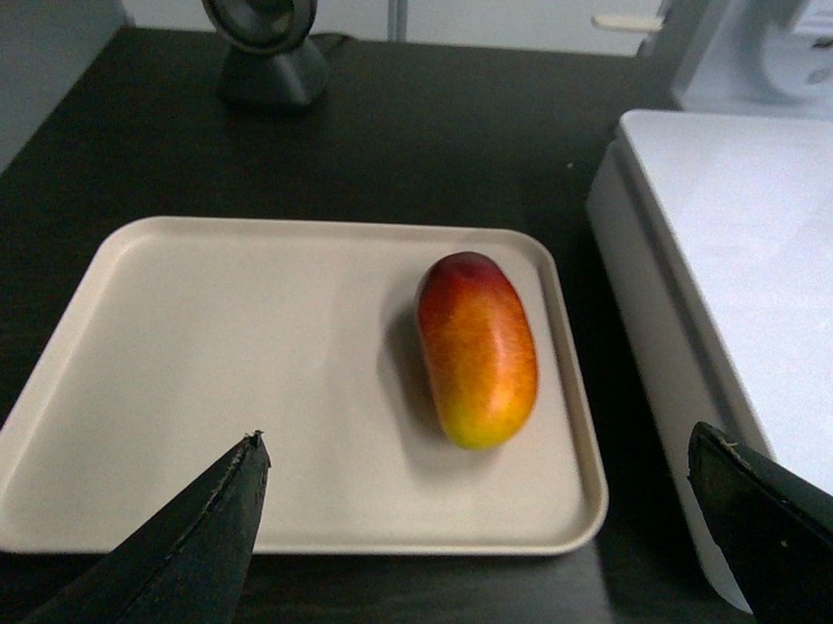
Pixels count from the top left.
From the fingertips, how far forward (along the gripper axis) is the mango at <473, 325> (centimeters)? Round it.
15 cm

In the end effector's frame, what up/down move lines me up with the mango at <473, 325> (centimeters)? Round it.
Down: 6 cm

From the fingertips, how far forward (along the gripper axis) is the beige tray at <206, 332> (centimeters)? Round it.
20 cm

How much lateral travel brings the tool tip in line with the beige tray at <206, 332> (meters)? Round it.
Left: 0.14 m

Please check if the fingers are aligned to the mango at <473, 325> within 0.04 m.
No

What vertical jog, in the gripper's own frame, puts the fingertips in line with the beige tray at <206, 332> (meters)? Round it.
Down: 0.10 m

